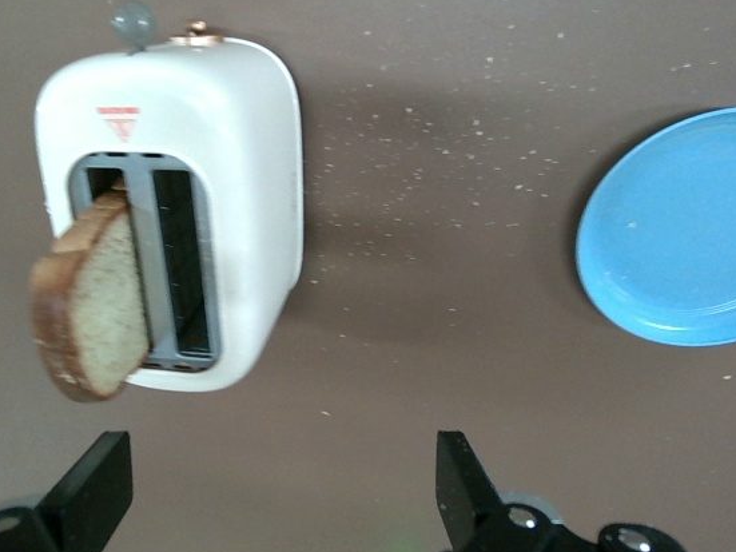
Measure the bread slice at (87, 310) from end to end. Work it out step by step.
Physical span ≈ 10.0 cm
Endpoints: (74, 224), (101, 398)
Span in the image = √((101 − 74)² + (398 − 224)²) = 176 px
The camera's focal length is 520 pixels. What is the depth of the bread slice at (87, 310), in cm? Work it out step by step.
Distance from the camera = focal length × physical span ÷ span in the image = 520 × 10.0 ÷ 176 = 29.5 cm
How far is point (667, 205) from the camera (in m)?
0.41
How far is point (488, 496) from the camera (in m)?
0.12
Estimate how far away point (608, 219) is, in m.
0.41
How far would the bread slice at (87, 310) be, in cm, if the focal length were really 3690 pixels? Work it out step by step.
Distance from the camera = focal length × physical span ÷ span in the image = 3690 × 10.0 ÷ 176 = 209.7 cm
